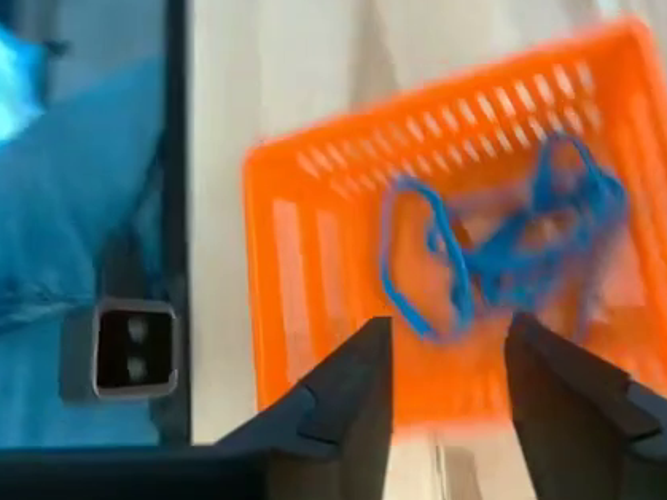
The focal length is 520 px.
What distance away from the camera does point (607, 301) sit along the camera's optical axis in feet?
0.591

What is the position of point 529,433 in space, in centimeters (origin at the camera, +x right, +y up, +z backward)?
(3.4, -3.2, -8.5)

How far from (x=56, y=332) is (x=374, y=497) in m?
0.439

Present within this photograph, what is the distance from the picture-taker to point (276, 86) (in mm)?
284

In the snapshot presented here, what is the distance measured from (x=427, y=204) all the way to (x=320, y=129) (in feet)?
0.194

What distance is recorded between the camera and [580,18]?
20.4 centimetres

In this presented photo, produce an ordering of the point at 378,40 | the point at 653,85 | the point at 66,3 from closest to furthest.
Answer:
the point at 653,85
the point at 378,40
the point at 66,3

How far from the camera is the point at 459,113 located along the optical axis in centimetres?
18.3

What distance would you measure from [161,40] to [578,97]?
266 mm

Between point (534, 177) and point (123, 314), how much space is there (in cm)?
19.7

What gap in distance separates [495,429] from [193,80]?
0.255 m

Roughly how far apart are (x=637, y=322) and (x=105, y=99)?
1.567 feet

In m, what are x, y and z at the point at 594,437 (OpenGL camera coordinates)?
(0.034, -0.024, -0.062)

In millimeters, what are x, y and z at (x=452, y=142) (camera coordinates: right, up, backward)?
(48, 43, -200)

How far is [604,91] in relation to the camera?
168 mm

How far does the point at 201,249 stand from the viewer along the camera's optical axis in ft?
0.964

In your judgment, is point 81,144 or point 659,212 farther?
point 81,144

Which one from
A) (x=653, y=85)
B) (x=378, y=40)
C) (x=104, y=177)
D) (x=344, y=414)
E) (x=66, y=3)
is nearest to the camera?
(x=344, y=414)

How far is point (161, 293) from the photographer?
291 millimetres

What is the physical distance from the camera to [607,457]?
59 mm

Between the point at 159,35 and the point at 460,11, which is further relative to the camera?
the point at 159,35

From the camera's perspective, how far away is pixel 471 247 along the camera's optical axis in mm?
208

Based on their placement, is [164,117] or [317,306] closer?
[317,306]
